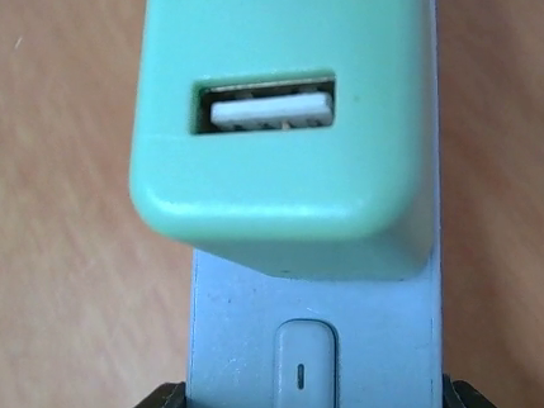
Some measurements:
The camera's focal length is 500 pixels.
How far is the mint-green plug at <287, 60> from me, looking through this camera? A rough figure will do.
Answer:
4 centimetres
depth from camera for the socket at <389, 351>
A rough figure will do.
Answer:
8 centimetres
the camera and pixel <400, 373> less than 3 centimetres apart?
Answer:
no
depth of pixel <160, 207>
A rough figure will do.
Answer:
4 centimetres
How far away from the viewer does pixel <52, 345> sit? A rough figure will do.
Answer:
13 centimetres
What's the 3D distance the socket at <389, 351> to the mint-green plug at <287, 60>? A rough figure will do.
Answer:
5 centimetres
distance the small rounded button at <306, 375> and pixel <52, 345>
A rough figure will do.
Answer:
8 centimetres
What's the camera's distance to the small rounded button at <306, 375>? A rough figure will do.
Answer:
8 centimetres
